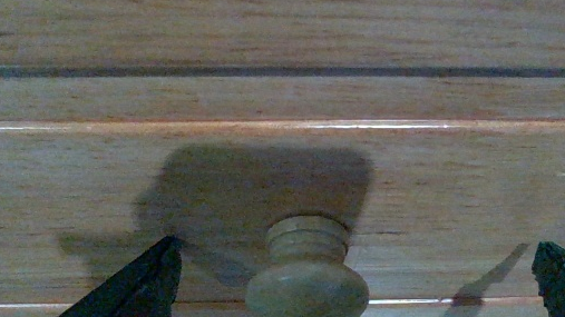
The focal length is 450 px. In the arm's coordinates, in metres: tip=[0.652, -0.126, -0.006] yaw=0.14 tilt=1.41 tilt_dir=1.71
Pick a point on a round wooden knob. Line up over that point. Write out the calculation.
Round wooden knob: at (308, 284)
Spot straight below the gripper: (354, 256)
Offset right in the picture ≈ -0.010 m
Offset up in the picture ≈ -0.016 m
Picture right, in the arm's axes = (cos(yaw), sin(yaw)) = (cos(0.14), sin(0.14)) = (0.990, 0.140)
Picture up, in the arm's axes = (-sin(yaw), cos(yaw)) = (-0.140, 0.990)
Move = offset right · picture right + offset up · picture up = -0.010 · (0.990, 0.140) + (-0.016) · (-0.140, 0.990) = (-0.008, -0.017) m
Goal = tip + move = (0.652, -0.126) + (-0.008, -0.017) = (0.644, -0.143) m
Length of the move = √((-0.008)² + (-0.017)²) = 0.019 m
Lined up to begin with (within 0.02 m)? 0.019 < 0.02, so yes
